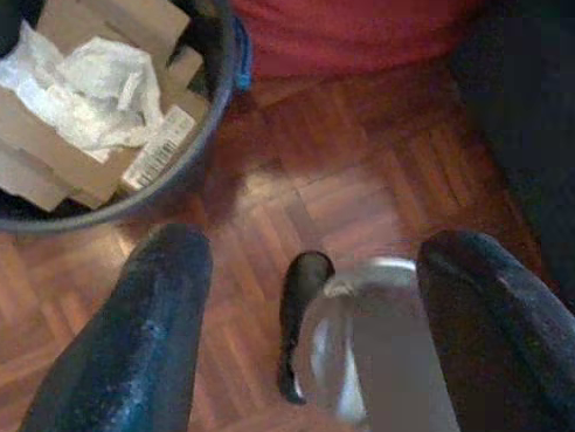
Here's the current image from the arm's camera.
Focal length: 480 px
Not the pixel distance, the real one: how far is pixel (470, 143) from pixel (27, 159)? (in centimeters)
57.0 centimeters.
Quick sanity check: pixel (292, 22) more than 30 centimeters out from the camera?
Yes.
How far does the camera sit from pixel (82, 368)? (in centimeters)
5.8 centimeters.
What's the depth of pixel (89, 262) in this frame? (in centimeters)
62.9 centimeters.
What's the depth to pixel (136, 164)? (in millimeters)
450 millimeters.
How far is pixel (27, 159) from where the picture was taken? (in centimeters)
44.6 centimeters.
